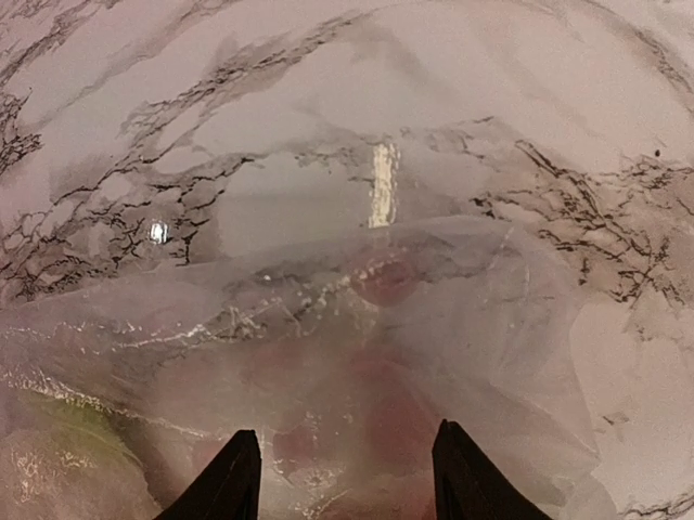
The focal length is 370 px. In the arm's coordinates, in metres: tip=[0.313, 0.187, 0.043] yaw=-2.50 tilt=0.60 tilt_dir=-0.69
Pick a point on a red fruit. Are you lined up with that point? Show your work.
Red fruit: pixel (384, 275)
Spot straight below the gripper: (360, 411)
Offset right in the picture ≈ 0.009 m
Offset up in the picture ≈ 0.048 m
Picture right, in the arm's axes = (cos(yaw), sin(yaw)) = (cos(-2.50), sin(-2.50)) = (-0.801, -0.598)
Picture up, in the arm's axes = (-sin(yaw), cos(yaw)) = (0.598, -0.801)
Move = offset right * picture right + offset up * picture up = 0.009 * (-0.801, -0.598) + 0.048 * (0.598, -0.801) = (0.021, -0.044) m
New position = tip + move = (0.313, 0.187) + (0.021, -0.044) = (0.334, 0.143) m
Distance to move = sqrt(0.021^2 + (-0.044)^2) = 0.049 m
Lined up (within 0.02 m)? 0.049 >= 0.02, so no
